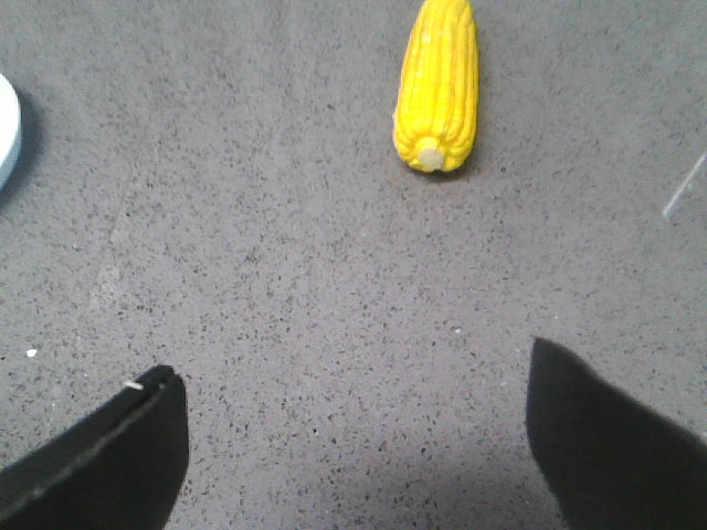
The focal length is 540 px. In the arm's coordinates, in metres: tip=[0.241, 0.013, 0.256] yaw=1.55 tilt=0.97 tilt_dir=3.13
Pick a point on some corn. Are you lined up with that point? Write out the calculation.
Corn: pixel (438, 96)
Where the gripper would land if it went straight down: (373, 520)
Gap right in the image ≈ 0.047 m
Gap up in the image ≈ 0.219 m
Image right, in the arm's axes = (cos(yaw), sin(yaw)) = (cos(1.55), sin(1.55)) = (0.021, 1.000)
Image up, in the arm's axes = (-sin(yaw), cos(yaw)) = (-1.000, 0.021)
Move = gap right × image right + gap up × image up = 0.047 × (0.021, 1.000) + 0.219 × (-1.000, 0.021) = (-0.218, 0.052) m
New position = tip + move = (0.241, 0.013) + (-0.218, 0.052) = (0.023, 0.065) m
Distance to move = √((-0.218)² + 0.052²) = 0.224 m
Lined up (within 0.02 m)? 0.224 ≥ 0.02, so no
